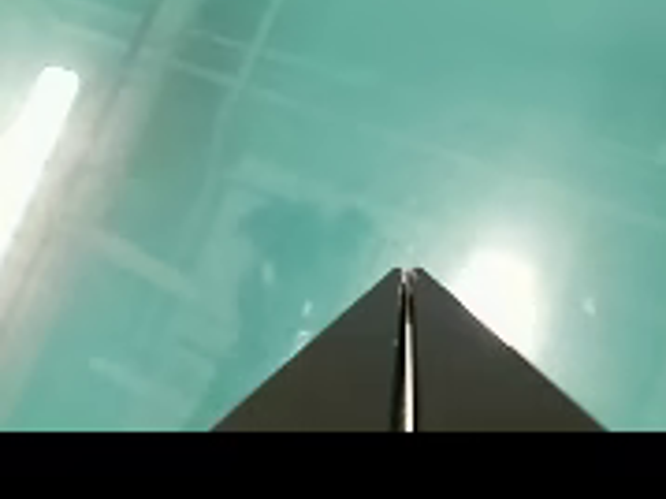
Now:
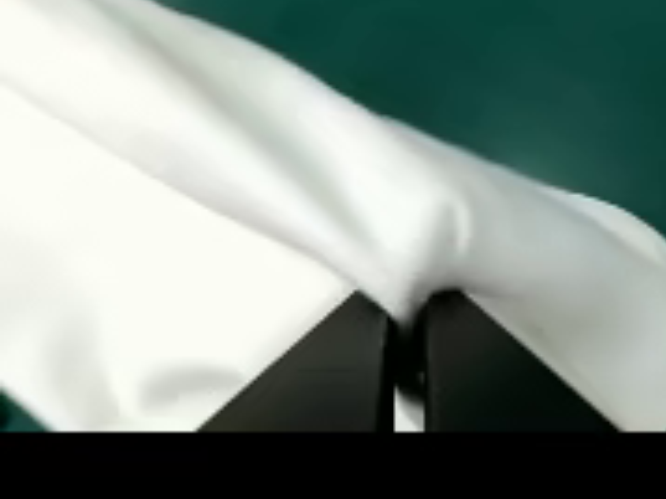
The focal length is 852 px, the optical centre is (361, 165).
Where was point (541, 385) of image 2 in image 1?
on the gripper
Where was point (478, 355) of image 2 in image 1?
on the gripper
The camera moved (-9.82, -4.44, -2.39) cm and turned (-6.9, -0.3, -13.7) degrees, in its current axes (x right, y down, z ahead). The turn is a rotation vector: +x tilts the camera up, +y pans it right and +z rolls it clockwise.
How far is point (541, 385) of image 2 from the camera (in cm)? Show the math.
In image 1: it moves with the camera, so can't triangulate
Depth by eye: about 11.8 cm
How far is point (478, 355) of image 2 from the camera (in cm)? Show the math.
In image 1: it moves with the camera, so can't triangulate
Depth by eye: about 12.9 cm
